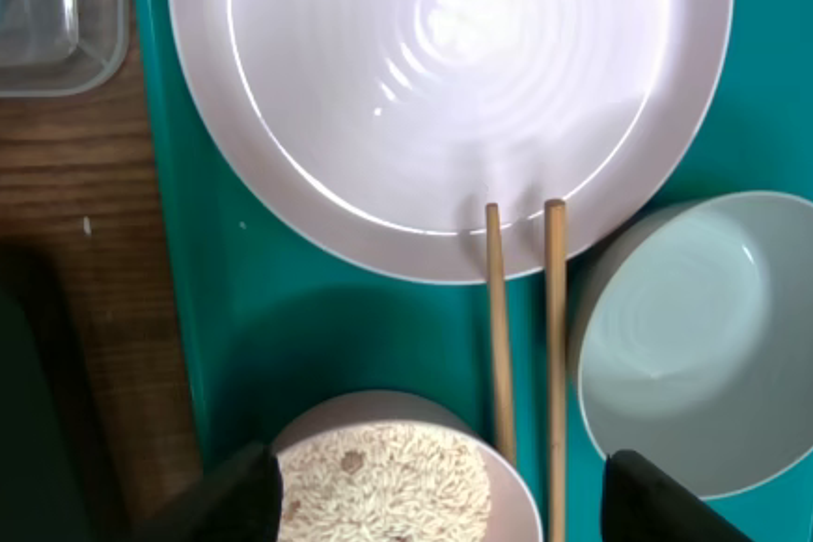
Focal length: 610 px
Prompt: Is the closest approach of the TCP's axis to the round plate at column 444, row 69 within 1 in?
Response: No

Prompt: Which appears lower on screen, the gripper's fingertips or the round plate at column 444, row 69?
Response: The gripper's fingertips

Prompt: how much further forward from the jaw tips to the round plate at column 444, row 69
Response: 152 mm

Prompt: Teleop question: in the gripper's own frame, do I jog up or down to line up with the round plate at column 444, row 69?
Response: Up

